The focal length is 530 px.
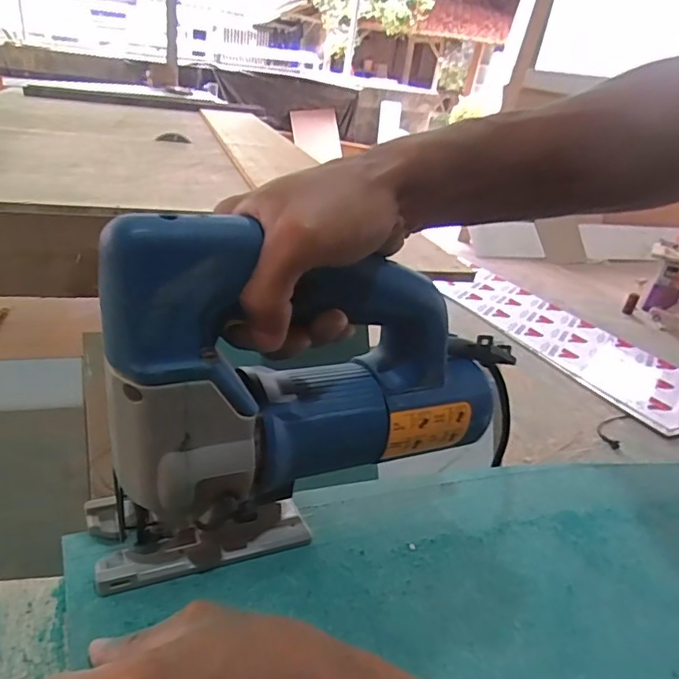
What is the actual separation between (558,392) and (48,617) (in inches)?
90.73

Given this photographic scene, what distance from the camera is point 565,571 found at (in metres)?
0.361

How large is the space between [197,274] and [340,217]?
7.0 cm

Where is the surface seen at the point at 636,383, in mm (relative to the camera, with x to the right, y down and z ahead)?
(1333, 212, 2600)

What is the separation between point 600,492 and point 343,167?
0.340 meters

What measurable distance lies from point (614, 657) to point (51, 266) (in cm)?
104.3

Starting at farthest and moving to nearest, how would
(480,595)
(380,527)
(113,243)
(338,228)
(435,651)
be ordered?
(380,527)
(480,595)
(435,651)
(338,228)
(113,243)

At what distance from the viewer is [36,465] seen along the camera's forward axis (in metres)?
1.029

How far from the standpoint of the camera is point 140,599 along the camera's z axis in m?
0.280

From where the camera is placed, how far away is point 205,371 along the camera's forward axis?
247 millimetres

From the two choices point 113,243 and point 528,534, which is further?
point 528,534

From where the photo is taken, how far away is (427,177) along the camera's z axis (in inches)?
11.21

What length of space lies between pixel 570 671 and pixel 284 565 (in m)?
0.168

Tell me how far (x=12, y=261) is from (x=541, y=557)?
1007mm

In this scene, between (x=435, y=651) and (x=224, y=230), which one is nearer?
(x=224, y=230)

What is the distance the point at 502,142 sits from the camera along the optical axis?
0.985 ft

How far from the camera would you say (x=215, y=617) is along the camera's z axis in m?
0.221

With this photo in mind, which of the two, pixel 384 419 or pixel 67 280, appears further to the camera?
pixel 67 280

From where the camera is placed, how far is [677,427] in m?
2.190

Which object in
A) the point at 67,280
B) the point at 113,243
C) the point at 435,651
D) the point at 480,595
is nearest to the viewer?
the point at 113,243

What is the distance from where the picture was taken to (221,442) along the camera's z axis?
267 millimetres

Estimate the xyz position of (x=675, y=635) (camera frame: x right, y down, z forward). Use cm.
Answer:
(19.9, 17.9, 33.1)

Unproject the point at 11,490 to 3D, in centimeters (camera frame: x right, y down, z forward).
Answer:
(-68.0, 31.0, 100.0)
